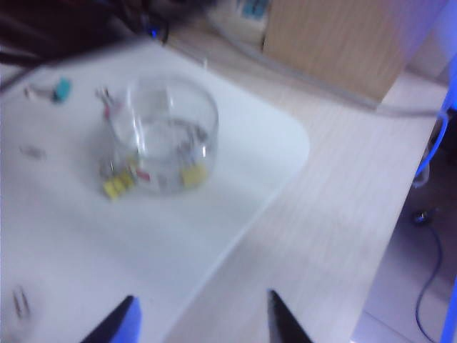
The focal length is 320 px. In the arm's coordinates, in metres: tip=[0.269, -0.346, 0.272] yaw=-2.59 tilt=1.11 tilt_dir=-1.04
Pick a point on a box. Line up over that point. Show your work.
Box: at (168, 136)
Going straight down, the gripper lands: below the picture
Error right in the picture ~ -0.060 m
Error up in the picture ~ 0.214 m
Picture right, in the arm's axes = (cos(yaw), sin(yaw)) = (cos(-2.59), sin(-2.59)) = (-0.852, -0.524)
Picture up, in the arm's axes = (-sin(yaw), cos(yaw)) = (0.524, -0.852)
Move = error right * picture right + error up * picture up = -0.060 * (-0.852, -0.524) + 0.214 * (0.524, -0.852) = (0.163, -0.151) m
New position = tip + move = (0.269, -0.346) + (0.163, -0.151) = (0.432, -0.497) m
Distance to move = sqrt(0.163**2 + (-0.151)**2) = 0.222 m
Lined up already (within 0.02 m)? 0.222 >= 0.02, so no
